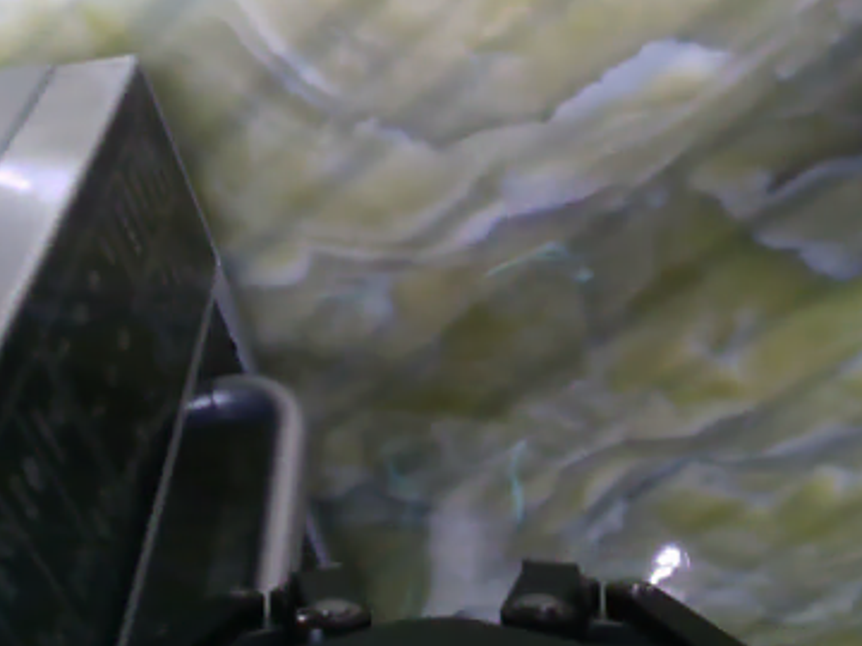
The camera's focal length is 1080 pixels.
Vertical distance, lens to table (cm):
33.3
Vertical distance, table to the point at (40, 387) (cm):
15.6
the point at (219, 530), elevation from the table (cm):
12.8
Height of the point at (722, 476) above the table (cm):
0.0
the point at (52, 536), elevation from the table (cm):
17.9
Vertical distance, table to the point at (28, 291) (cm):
14.4
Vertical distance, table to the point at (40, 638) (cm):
19.8
